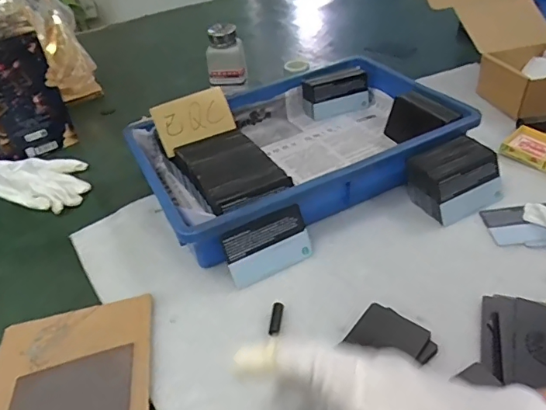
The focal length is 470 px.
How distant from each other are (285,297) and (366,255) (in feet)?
0.314

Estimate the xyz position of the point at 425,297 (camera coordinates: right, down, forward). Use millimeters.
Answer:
(136, 83, 422)

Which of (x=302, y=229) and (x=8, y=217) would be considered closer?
(x=302, y=229)

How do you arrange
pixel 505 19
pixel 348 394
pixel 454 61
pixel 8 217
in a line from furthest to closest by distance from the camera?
pixel 454 61, pixel 505 19, pixel 8 217, pixel 348 394

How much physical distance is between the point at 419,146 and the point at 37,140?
1.687 ft

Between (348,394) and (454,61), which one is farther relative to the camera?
(454,61)

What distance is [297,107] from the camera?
68.0cm

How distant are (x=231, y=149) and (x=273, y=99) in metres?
0.150

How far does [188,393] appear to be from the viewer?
0.375 metres

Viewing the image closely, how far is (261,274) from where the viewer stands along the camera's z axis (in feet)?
1.487

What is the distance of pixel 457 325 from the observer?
399mm

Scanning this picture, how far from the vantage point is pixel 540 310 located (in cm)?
39.6

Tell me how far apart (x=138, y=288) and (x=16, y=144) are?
33.4 cm

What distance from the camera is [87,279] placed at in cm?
48.2

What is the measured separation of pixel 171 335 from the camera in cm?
41.9

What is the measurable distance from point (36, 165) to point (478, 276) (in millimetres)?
560

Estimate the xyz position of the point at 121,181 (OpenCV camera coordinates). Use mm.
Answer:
(-193, -30, 599)

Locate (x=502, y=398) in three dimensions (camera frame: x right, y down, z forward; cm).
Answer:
(11.0, 9.2, 22.5)

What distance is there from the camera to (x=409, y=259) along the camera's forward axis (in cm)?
46.0

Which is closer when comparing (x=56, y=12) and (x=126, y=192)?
(x=126, y=192)

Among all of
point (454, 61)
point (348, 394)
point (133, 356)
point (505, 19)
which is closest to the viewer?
point (348, 394)

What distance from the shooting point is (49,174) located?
60.6 cm

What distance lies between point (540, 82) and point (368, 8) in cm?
60.0
